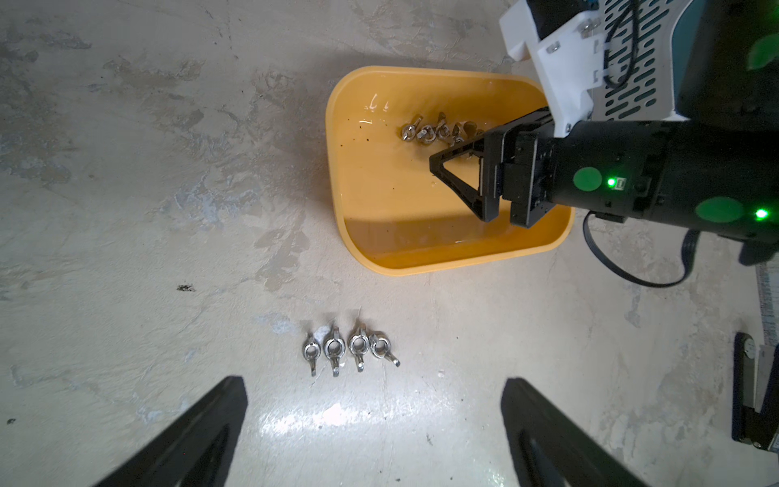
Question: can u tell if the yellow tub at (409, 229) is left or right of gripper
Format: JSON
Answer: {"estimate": "right"}

